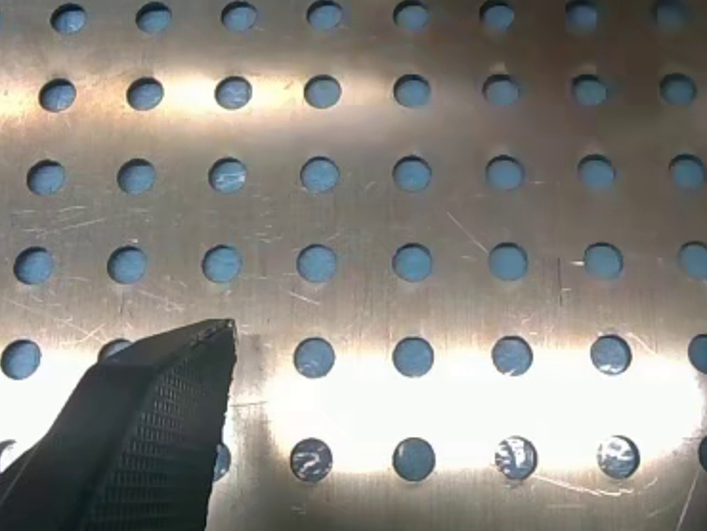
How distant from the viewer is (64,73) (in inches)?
5.51

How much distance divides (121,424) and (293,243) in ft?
0.20

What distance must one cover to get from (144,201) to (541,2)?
0.08 metres

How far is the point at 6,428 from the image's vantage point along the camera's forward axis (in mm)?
119

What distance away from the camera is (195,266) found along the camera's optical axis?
0.13 m

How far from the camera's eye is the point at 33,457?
68 mm

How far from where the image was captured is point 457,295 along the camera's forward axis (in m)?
0.12

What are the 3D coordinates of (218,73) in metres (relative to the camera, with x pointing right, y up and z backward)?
(-0.024, 0.035, -0.139)

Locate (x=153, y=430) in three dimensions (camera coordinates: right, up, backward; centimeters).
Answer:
(-2.0, -1.6, -7.6)

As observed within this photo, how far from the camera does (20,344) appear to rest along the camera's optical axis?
125 millimetres

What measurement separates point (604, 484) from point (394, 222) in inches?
2.07

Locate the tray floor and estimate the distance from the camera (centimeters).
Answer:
(413, 86), 13.5 centimeters

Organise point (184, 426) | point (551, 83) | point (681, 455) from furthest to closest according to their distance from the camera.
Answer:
point (551, 83)
point (681, 455)
point (184, 426)

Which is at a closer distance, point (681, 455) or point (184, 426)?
point (184, 426)

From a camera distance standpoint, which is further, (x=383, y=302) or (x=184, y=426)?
(x=383, y=302)

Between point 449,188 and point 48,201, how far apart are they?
6.8 centimetres

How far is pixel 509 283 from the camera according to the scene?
121 mm

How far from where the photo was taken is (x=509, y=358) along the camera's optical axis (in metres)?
0.12
